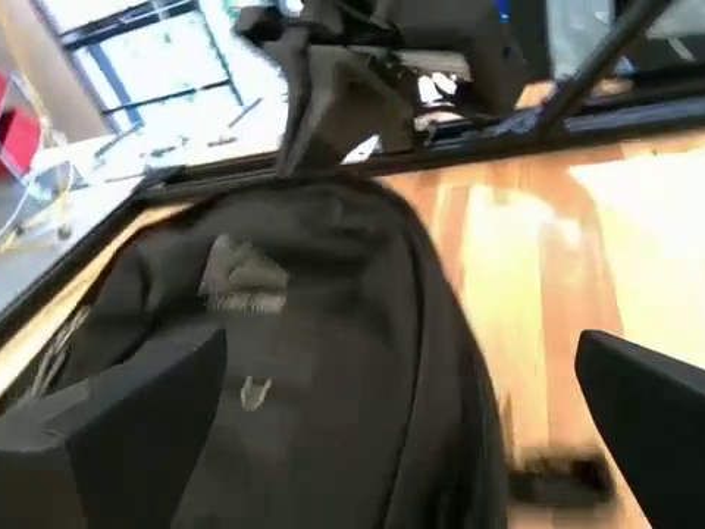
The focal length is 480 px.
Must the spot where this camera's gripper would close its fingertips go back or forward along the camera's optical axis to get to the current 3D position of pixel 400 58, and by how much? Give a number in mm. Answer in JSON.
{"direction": "forward", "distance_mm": 132}

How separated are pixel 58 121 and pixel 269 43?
3891 millimetres

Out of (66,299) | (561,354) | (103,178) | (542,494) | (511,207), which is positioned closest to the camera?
(542,494)

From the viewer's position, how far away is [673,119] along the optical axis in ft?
1.380

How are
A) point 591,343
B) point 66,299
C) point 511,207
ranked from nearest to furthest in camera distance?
point 591,343
point 511,207
point 66,299

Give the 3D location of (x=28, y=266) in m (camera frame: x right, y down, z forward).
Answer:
(-1.689, 0.012, 2.498)

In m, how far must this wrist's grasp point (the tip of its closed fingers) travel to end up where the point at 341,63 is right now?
0.177

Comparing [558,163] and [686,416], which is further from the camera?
[558,163]

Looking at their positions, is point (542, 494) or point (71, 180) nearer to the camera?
point (542, 494)

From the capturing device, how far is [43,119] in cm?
334.2

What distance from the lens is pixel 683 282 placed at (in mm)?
291

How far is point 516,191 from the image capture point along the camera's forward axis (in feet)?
1.395

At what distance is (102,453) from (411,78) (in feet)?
0.778

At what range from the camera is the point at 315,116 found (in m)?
0.253

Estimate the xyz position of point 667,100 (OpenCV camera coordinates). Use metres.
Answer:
(0.302, -0.157, 0.447)

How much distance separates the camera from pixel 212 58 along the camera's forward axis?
10.336 ft

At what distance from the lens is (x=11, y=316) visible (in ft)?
1.566

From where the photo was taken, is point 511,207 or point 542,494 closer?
point 542,494

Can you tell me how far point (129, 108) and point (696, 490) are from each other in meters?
4.021

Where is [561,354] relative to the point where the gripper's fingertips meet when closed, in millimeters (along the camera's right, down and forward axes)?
(111, 33, 168)

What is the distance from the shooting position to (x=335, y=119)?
0.833ft

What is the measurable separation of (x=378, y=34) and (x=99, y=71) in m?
3.816

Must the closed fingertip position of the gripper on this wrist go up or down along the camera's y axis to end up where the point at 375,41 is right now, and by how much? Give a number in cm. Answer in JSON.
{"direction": "up", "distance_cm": 13.4}

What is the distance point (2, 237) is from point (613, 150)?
137.05 inches

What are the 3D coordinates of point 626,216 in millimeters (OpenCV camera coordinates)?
(208, -36, 356)

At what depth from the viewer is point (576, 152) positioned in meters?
0.449

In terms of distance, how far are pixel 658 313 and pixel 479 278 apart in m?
0.115
